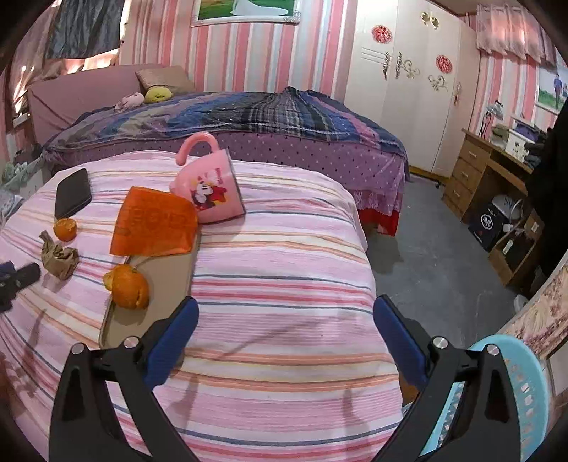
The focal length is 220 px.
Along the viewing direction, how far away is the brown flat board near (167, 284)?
16.5 cm
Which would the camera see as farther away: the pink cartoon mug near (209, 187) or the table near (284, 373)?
the pink cartoon mug
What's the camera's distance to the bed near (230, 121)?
71.8 cm
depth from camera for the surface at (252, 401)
10.6 cm
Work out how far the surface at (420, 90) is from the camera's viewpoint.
152.1 cm
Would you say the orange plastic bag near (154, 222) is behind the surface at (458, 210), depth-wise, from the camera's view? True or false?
false
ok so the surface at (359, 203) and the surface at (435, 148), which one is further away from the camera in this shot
the surface at (435, 148)
